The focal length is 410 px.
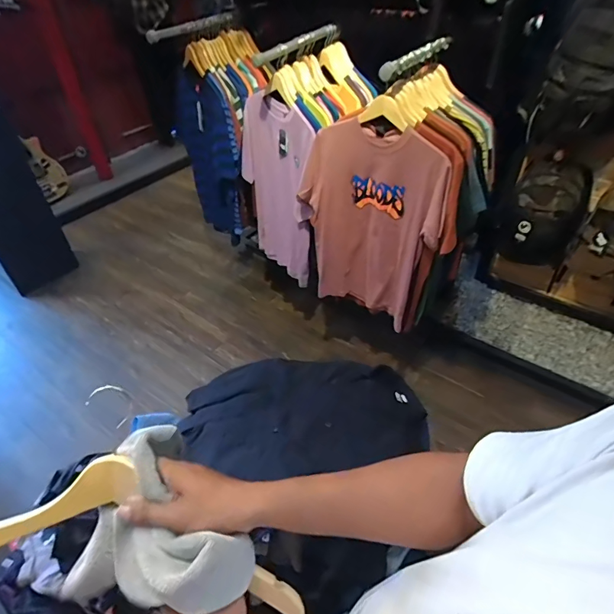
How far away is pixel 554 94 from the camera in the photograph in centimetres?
135.4

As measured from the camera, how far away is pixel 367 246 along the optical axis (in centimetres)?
150.1

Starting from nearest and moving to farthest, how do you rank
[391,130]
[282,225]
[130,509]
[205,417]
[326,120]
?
[130,509], [205,417], [391,130], [326,120], [282,225]

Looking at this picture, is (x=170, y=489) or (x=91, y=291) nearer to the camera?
(x=170, y=489)

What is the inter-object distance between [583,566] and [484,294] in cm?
206.5

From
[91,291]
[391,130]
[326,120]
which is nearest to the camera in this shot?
[391,130]

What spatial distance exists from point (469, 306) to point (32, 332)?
228.4cm

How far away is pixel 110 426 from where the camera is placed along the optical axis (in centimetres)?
169.6

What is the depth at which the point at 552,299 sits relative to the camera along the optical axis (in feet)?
6.54

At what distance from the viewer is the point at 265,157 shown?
1.64 meters

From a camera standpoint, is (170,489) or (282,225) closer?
(170,489)

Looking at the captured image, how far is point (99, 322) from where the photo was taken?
7.263 feet

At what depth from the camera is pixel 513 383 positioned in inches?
70.47

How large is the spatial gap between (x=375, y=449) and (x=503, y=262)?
1527 millimetres

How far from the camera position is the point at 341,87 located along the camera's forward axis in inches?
63.15

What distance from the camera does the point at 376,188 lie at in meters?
1.31

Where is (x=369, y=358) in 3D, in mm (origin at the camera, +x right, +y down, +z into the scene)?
(308, 253, 2019)

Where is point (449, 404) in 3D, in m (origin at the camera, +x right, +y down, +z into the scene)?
(0.620, 0.425, 1.774)

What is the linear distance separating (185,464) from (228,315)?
1.83m

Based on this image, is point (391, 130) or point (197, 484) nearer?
point (197, 484)

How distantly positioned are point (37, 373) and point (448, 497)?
2118 millimetres

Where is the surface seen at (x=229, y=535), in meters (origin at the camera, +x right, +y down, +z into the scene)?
(-0.075, 0.220, 0.393)

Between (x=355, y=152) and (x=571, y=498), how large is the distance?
3.816 feet
